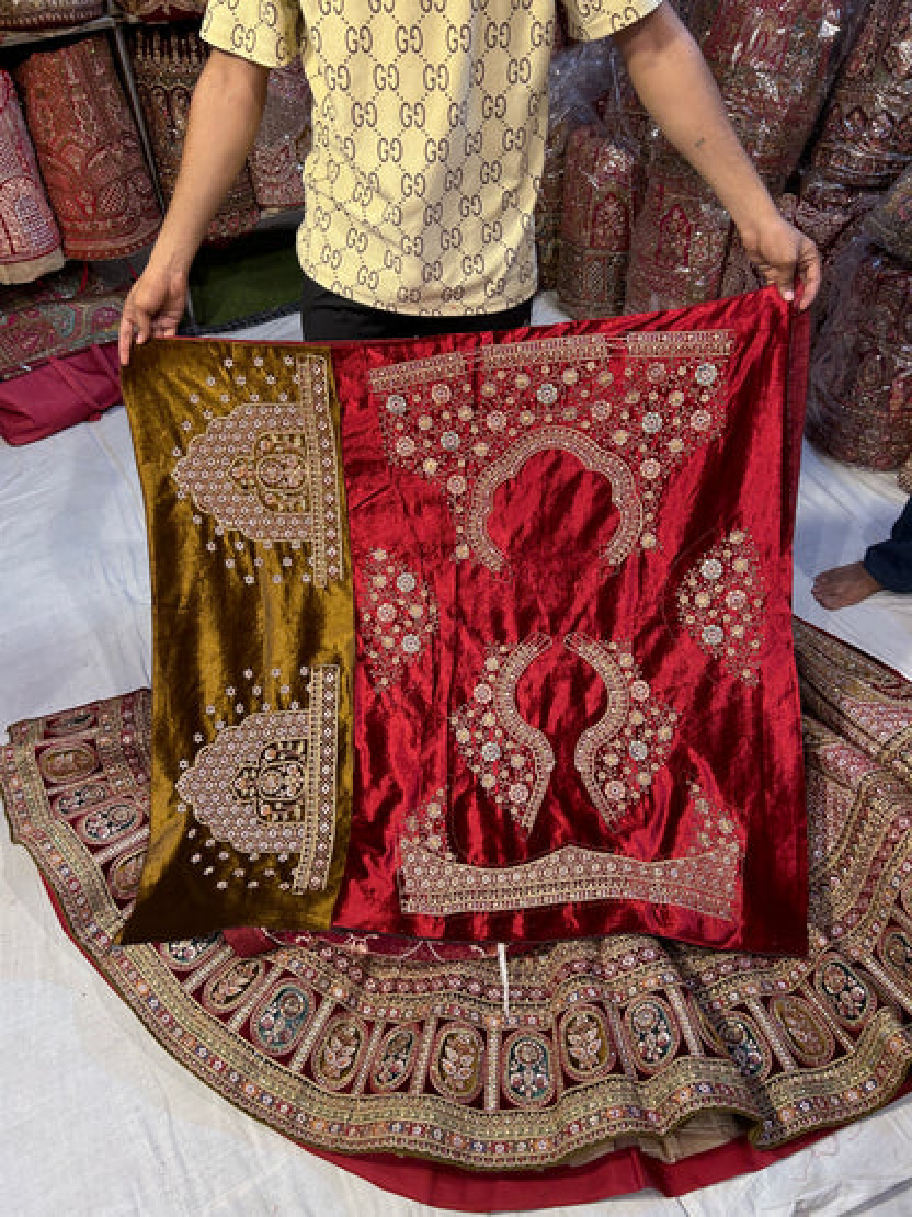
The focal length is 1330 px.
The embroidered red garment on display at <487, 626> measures 0.8 metres across.
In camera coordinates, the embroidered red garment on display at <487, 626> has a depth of 1.7 metres.
